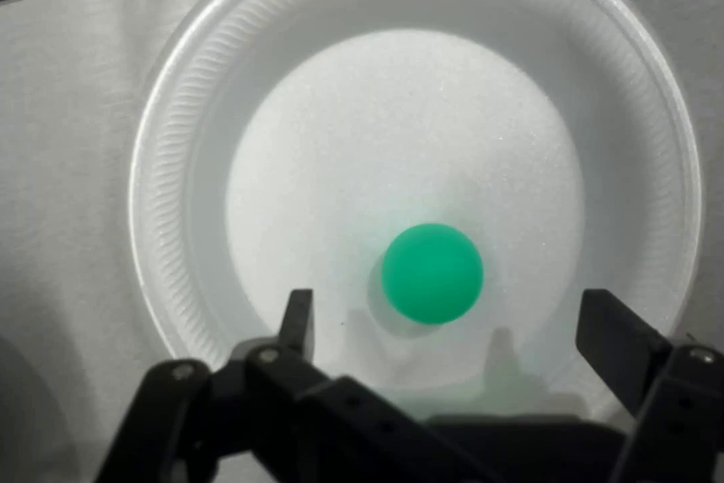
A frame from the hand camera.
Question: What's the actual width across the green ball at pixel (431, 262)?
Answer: Around 37 mm

